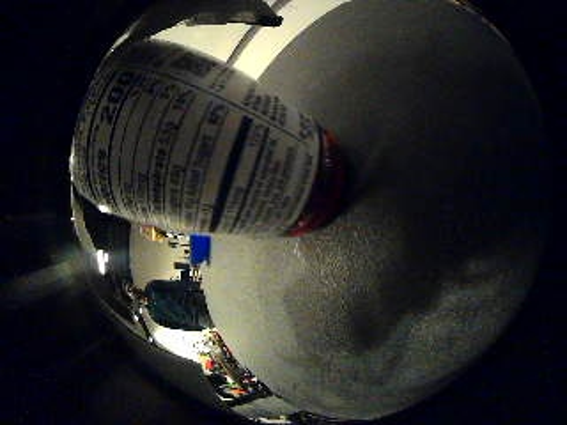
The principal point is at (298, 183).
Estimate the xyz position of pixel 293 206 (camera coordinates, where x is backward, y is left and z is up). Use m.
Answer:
(-0.057, 0.006, -0.012)

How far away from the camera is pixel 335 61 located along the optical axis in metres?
0.11

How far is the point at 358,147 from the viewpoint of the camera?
72 millimetres

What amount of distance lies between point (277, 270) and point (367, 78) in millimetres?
155

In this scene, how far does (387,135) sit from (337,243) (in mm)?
61

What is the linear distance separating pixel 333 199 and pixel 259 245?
8.7 cm

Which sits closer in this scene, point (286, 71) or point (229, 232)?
point (229, 232)

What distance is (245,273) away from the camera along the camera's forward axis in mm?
117

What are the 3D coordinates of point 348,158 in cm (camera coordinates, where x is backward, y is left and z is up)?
(-7.6, -2.3, 1.1)

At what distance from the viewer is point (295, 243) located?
8.4 centimetres

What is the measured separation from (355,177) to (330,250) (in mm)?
41

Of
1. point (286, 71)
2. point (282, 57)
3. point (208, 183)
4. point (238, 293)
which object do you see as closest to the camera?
point (208, 183)

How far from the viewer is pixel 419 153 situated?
49 mm

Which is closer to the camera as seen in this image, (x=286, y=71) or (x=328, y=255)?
(x=328, y=255)

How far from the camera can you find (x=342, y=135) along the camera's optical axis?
0.08 metres

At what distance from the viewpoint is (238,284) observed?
0.12 metres

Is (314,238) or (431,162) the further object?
(314,238)

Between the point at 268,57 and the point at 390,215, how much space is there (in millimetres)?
636

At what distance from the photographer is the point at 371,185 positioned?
0.203ft

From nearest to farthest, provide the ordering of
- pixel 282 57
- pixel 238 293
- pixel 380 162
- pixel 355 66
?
pixel 380 162
pixel 355 66
pixel 238 293
pixel 282 57

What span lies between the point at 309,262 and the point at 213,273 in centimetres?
30.5

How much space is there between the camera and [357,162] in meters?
0.07

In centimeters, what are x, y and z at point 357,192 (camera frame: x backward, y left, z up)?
(-6.6, -2.5, -0.7)
